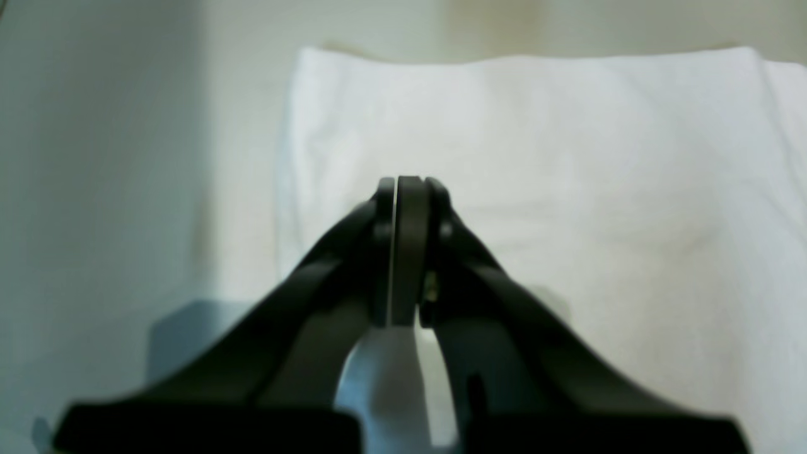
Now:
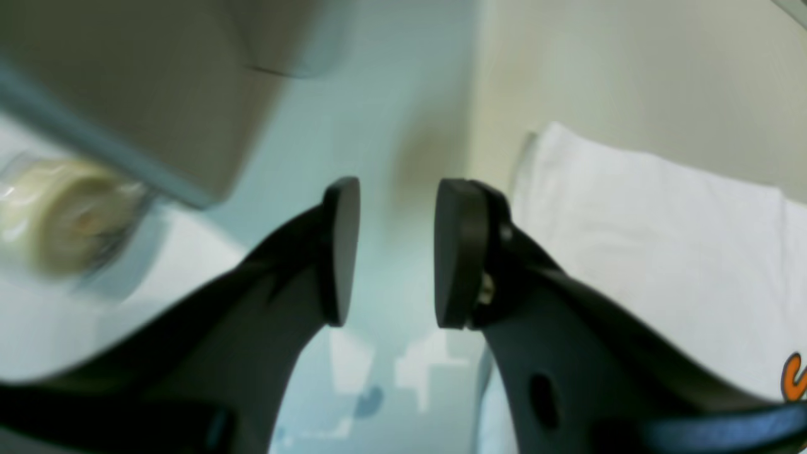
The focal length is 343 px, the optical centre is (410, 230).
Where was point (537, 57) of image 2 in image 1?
out of view
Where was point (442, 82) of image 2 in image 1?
[136, 68]
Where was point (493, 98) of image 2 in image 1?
[237, 73]
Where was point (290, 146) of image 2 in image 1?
out of view
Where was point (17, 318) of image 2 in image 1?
out of view
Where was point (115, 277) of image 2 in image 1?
out of view
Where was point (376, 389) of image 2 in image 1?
out of view
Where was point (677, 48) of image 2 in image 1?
out of view
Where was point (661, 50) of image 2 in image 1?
out of view
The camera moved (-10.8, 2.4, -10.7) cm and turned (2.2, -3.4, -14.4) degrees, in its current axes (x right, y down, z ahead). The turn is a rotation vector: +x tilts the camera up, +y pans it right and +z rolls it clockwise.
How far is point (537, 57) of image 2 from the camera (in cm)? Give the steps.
In image 1: out of view, so can't triangulate
Estimated depth ≈ 26.6 cm
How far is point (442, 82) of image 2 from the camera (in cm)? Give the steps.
In image 1: (136, 68)
Lens distortion: small
Without the rotation = (136, 68) rotated by (-2.2, 3.4, 14.4) degrees = (216, 33)
Shift in x = 216 − 442 = -226 px
Pixels from centre = 216 − 410 = -194 px
Depth = (focal length × move right − pixels from centre × move ahead) ÷ shift = (343 × (-10.8) − (-194) × (-10.7)) ÷ (-226) = (-3704.4 − 2075.8) ÷ (-226) = -5780.2 ÷ (-226) = 25.6 cm
